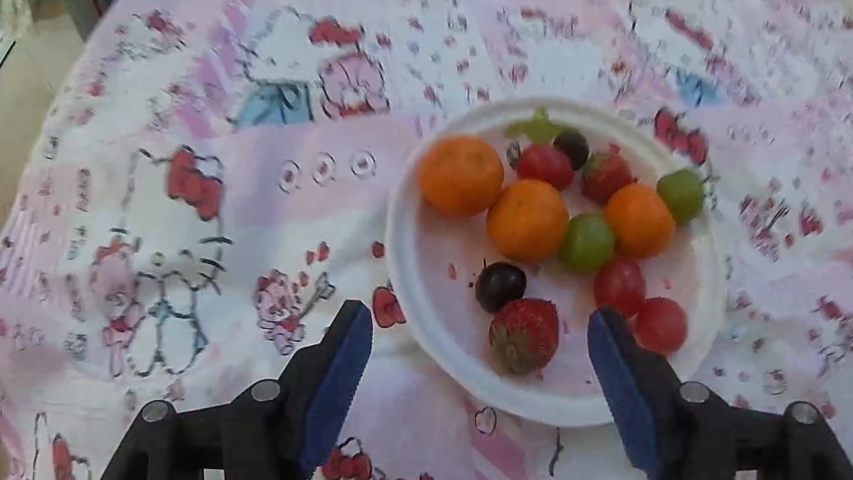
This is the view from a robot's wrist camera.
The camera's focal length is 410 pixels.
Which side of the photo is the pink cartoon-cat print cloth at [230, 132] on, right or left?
left
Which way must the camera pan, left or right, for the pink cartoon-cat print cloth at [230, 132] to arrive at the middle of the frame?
left
